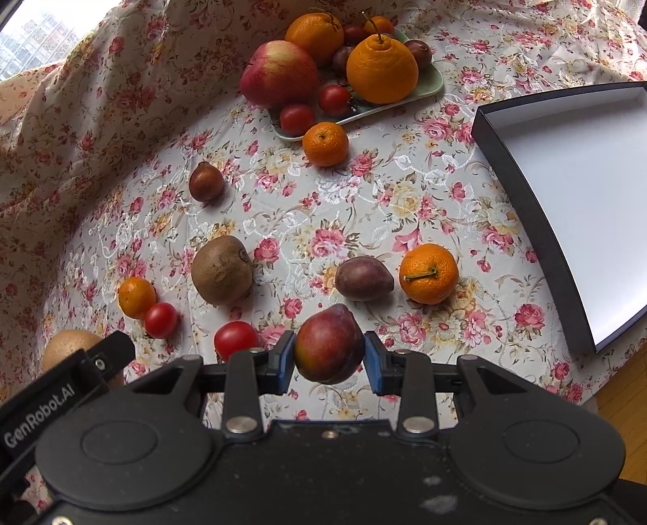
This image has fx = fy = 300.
- does the camera sit more than 74 centimeters from the spot at pixel column 212, row 79
- No
- Along the viewing direction, how far away is the spot at pixel column 187, row 72?
- 27.7 centimeters
- How far off is the spot at pixel column 303, row 265 from the spot at pixel column 187, row 72?
- 27.7 centimeters
- If you measured from the camera, would the spot at pixel column 303, row 265 or the spot at pixel column 96, row 182 be closer?
- The spot at pixel column 303, row 265
- Measure the straight-line distance from the spot at pixel column 495, row 271 to the spot at pixel column 96, row 182.
- 51.5 centimeters
